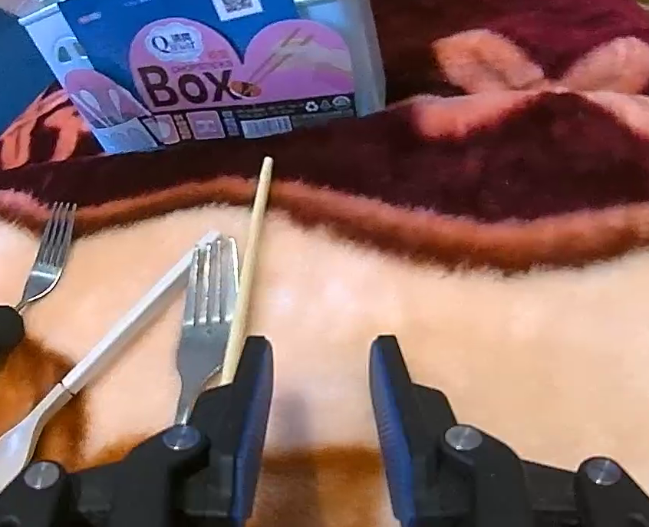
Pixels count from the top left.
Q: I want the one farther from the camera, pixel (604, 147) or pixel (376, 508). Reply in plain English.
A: Ranking pixel (604, 147) and pixel (376, 508) by depth, the farther comes out as pixel (604, 147).
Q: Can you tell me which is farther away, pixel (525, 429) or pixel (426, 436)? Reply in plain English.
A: Given pixel (525, 429) and pixel (426, 436), the farther one from the lens is pixel (525, 429).
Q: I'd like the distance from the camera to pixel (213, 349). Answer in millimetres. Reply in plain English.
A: The z-distance from the camera to pixel (213, 349) is 155mm.
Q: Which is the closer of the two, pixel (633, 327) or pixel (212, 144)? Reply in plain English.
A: Weighing pixel (633, 327) against pixel (212, 144) for camera distance, the nearer is pixel (633, 327).
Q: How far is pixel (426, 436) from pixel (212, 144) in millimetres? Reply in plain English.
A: The vector from pixel (426, 436) to pixel (212, 144) has a length of 206mm.
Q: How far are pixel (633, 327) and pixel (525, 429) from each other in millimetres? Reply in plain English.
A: distance from pixel (633, 327) to pixel (525, 429) is roughly 48mm
